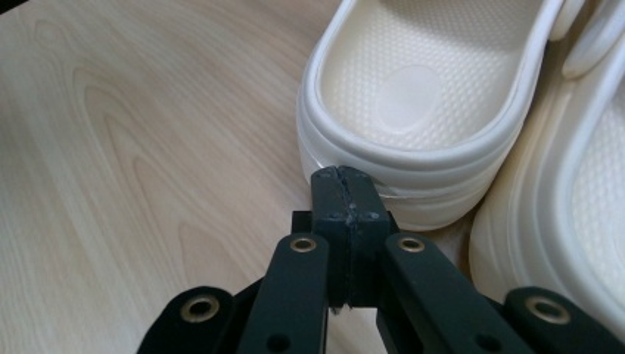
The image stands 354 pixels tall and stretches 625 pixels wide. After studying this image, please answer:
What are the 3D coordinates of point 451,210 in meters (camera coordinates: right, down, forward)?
(0.052, 0.012, 0.117)

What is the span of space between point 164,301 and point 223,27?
0.20 metres

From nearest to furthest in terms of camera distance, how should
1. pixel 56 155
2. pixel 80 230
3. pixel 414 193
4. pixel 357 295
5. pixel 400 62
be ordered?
1. pixel 357 295
2. pixel 414 193
3. pixel 400 62
4. pixel 80 230
5. pixel 56 155

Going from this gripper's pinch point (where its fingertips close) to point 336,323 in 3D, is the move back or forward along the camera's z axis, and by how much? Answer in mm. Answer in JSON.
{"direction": "forward", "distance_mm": 21}

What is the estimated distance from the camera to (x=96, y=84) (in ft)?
0.76

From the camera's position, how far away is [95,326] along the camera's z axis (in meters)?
0.15

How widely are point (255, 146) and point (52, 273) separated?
4.86 inches

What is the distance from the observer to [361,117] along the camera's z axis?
0.12 meters

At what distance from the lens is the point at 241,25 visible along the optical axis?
24.3 centimetres

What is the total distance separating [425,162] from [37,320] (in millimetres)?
189

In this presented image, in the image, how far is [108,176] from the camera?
189 millimetres

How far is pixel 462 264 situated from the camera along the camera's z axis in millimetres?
138

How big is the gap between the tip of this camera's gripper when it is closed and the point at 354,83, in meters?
0.05

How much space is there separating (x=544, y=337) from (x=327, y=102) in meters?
0.09

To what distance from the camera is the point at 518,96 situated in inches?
4.08

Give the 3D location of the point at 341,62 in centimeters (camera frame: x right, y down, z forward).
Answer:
(1.2, -4.7, 13.1)

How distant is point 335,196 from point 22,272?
18.0 centimetres

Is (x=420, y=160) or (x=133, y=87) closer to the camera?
(x=420, y=160)

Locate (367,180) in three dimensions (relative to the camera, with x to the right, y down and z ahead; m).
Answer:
(0.017, 0.001, 0.096)

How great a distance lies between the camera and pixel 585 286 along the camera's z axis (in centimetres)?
7.7

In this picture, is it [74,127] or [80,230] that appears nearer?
[80,230]

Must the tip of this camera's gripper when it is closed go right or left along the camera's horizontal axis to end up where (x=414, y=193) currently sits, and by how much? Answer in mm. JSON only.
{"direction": "right", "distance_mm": 24}

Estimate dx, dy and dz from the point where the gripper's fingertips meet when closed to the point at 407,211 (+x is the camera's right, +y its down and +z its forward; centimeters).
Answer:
(2.5, 0.4, 0.1)

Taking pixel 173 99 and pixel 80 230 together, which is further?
pixel 173 99

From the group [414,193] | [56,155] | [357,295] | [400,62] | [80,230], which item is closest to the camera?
[357,295]

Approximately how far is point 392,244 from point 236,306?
3.6cm

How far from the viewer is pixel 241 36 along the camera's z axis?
237 mm
